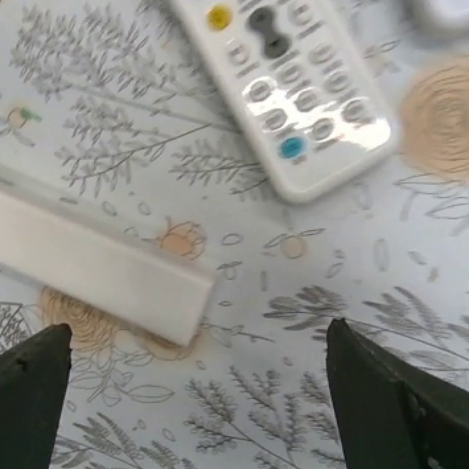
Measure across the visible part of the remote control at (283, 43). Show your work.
Physical span ~ 4.7 cm
Edge pixels: (215, 81), (336, 15)
Span in pixels = sqrt((336 - 215)**2 + (81 - 15)**2) = 138 px
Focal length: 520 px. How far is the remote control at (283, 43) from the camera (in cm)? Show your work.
Distance = focal length * physical span / span in pixels = 520 * 4.7 / 138 = 17.7 cm
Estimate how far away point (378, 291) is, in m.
0.209
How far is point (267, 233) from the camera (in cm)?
21.4
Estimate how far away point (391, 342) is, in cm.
21.1
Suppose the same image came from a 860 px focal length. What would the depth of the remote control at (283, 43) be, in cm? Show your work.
Distance = focal length * physical span / span in pixels = 860 * 4.7 / 138 = 29.3 cm
